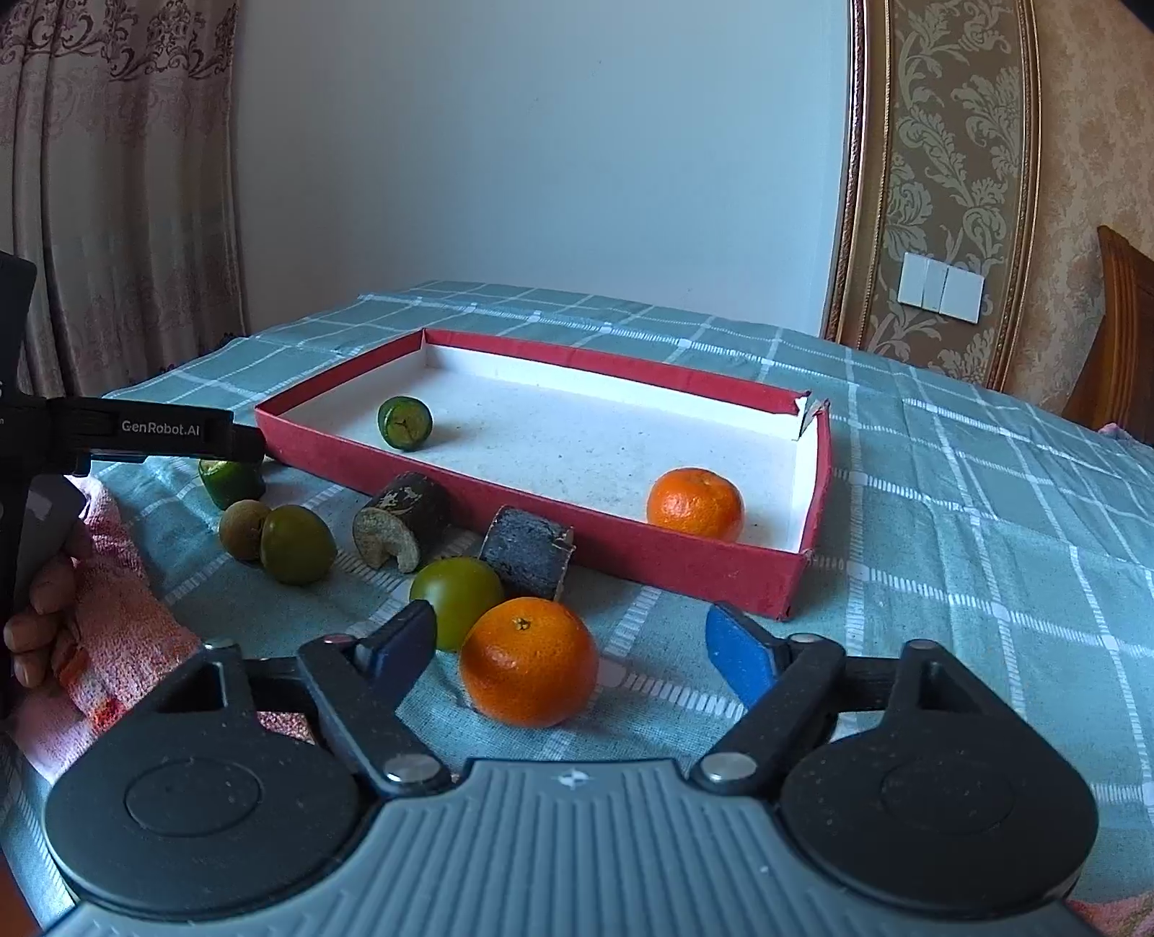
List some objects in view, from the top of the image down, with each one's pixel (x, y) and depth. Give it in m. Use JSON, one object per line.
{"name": "white light switch", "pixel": [914, 269], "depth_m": 0.728}
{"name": "white light switch", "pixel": [935, 280], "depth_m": 0.726}
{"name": "white light switch", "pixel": [961, 297], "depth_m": 0.726}
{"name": "green round fruit", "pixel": [405, 423], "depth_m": 0.310}
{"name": "red and white box", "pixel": [580, 439], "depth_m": 0.345}
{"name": "orange fruit", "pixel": [698, 502], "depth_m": 0.232}
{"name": "dark wooden log piece", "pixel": [411, 514], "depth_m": 0.223}
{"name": "small brown fruit", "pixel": [240, 530], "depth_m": 0.216}
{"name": "green round fruit", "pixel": [297, 547], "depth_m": 0.207}
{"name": "dark wooden log piece", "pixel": [530, 553], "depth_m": 0.202}
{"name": "green round fruit", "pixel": [459, 590], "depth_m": 0.183}
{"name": "orange fruit", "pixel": [527, 662], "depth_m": 0.152}

